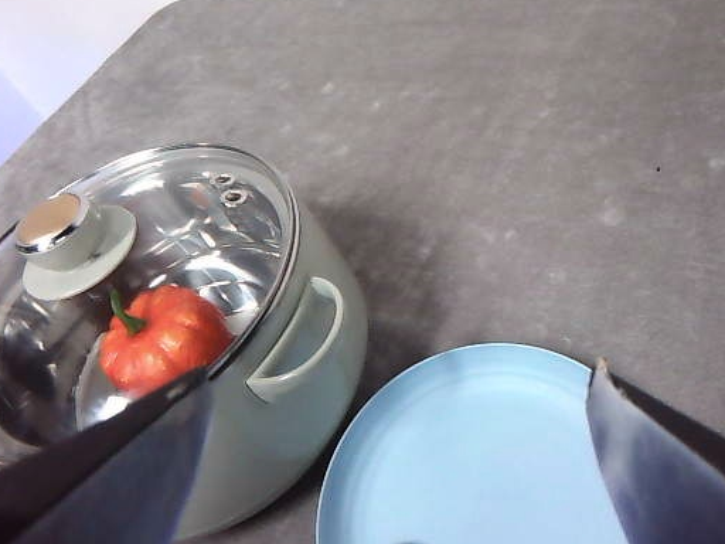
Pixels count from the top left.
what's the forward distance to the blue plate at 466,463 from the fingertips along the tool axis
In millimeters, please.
Approximately 207 millimeters
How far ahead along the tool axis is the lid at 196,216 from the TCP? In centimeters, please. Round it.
Approximately 34 centimeters
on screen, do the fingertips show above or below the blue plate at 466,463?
Above
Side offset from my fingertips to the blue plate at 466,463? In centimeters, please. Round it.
Right by 4 centimeters
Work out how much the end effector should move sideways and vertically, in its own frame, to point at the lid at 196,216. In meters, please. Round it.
Left by 0.15 meters, down by 0.07 meters
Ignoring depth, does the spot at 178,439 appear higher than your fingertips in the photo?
No
